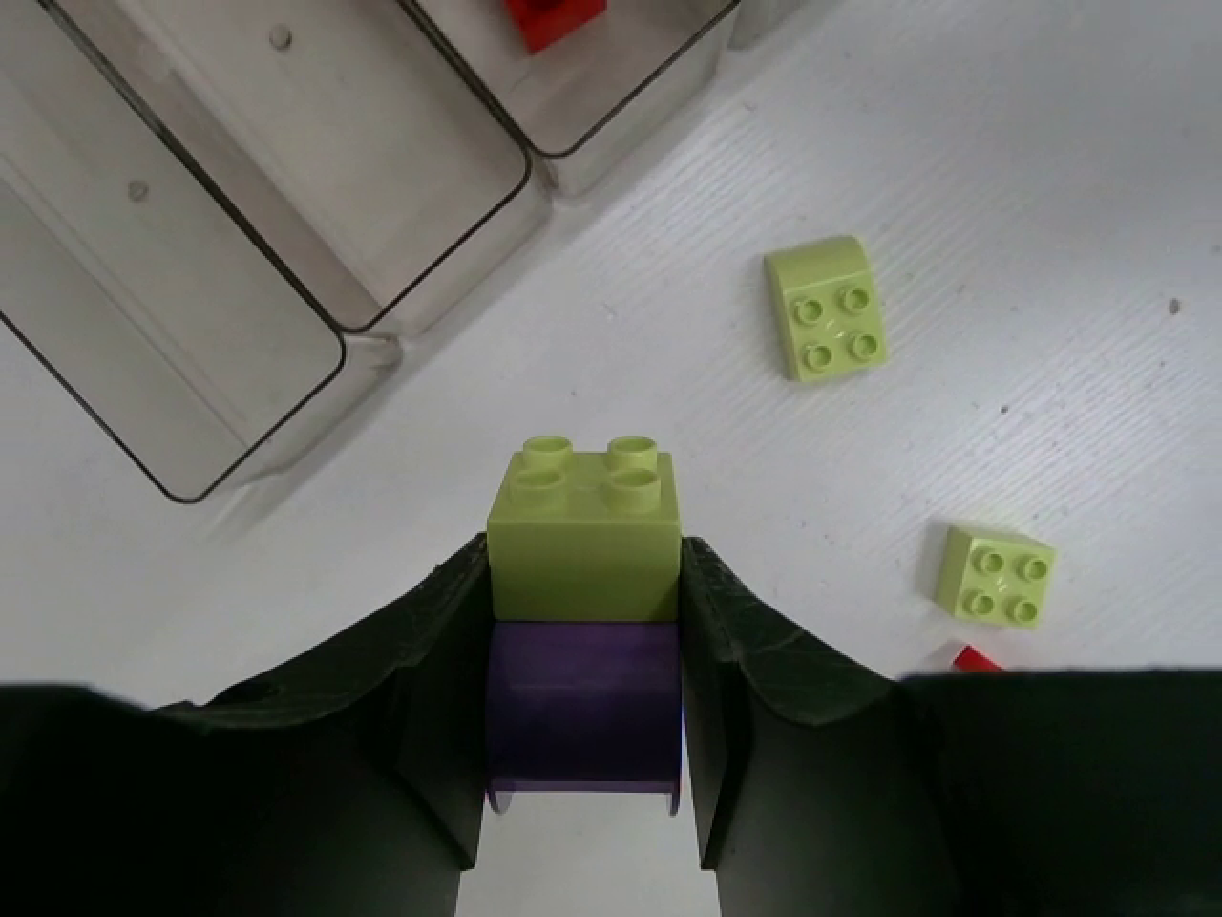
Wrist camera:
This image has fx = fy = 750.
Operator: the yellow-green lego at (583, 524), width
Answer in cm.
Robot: About 3.1 cm
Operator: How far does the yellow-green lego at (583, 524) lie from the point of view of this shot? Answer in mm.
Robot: About 122 mm
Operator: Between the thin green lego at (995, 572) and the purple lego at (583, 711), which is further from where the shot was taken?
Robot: The thin green lego
